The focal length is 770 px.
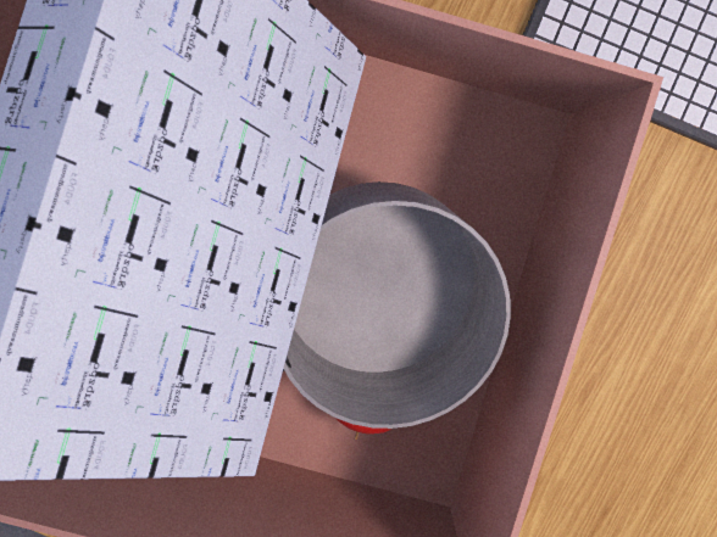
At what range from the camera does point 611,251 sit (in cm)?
71.1

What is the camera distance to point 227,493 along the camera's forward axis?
2.111ft

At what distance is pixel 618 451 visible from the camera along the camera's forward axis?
73.2 centimetres

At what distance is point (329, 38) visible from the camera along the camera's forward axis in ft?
1.611

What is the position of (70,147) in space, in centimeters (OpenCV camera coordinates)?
(-12.7, -5.3, 34.6)

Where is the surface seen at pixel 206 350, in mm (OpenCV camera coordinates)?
(-86, 47, 440)

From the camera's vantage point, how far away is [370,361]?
2.120 feet

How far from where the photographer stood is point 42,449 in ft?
1.175

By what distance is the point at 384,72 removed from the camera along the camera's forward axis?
2.287 ft

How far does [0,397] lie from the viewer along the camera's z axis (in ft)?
1.103

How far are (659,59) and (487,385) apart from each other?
1.097ft

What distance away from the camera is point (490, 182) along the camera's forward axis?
0.705 m

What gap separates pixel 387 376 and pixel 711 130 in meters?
0.365

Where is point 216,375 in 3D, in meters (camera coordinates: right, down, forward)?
(-0.083, 0.063, 0.451)
